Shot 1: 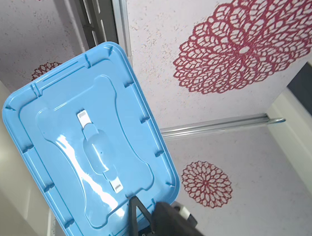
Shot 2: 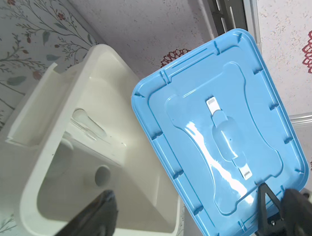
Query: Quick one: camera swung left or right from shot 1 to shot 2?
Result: left
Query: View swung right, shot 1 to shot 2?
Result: no
